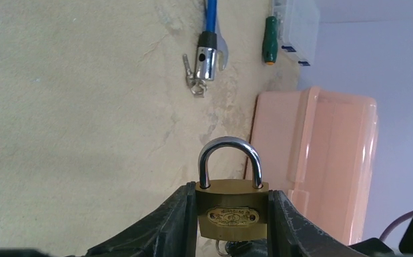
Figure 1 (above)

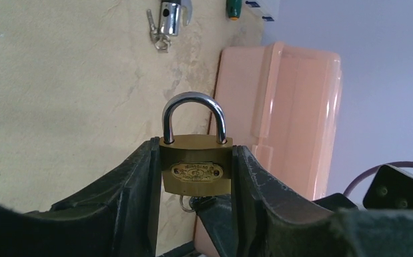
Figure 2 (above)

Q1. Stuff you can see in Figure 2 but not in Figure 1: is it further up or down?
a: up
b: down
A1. b

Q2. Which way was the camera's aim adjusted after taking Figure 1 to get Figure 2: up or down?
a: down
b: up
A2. a

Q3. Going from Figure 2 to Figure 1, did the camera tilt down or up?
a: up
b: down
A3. a

